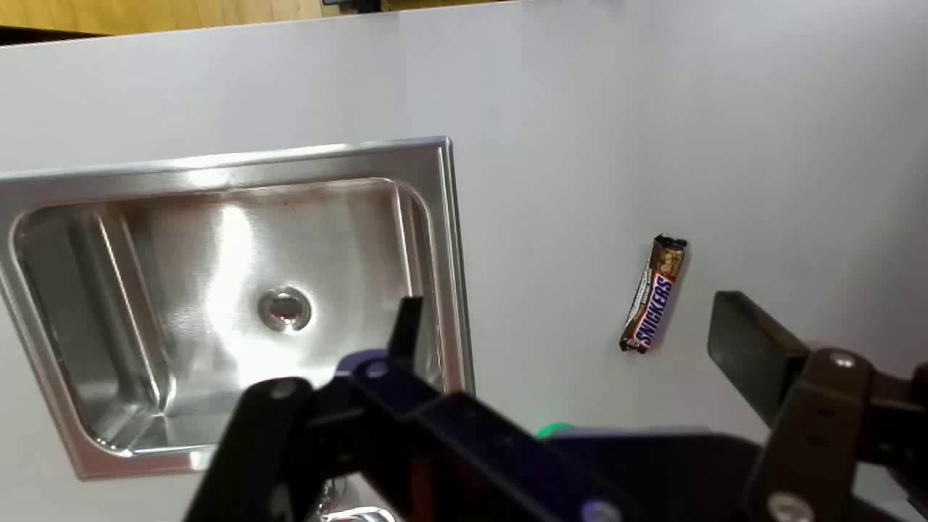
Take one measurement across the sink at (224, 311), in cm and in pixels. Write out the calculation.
Actual span: about 48.1 cm
Edges: (15, 331), (466, 289)
Span in pixels = sqrt((466 - 15)^2 + (331 - 289)^2) = 453 px
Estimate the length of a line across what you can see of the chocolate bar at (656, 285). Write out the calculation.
Actual span: about 12.2 cm
Edges: (635, 349), (672, 238)
Span in pixels = sqrt((672 - 635)^2 + (349 - 238)^2) = 117 px
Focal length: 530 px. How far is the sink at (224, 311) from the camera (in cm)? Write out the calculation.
Depth = focal length * actual span / span in pixels = 530 * 48.1 / 453 = 56.3 cm
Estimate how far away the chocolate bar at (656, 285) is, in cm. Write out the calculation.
Depth = focal length * actual span / span in pixels = 530 * 12.2 / 117 = 55.3 cm
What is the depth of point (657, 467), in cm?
8.5
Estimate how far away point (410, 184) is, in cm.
51.6
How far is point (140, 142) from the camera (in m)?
0.508
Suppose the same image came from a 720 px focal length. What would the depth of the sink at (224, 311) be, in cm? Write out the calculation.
Depth = focal length * actual span / span in pixels = 720 * 48.1 / 453 = 76.5 cm
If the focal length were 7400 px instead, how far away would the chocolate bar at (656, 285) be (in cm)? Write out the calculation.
Depth = focal length * actual span / span in pixels = 7400 * 12.2 / 117 = 771.6 cm
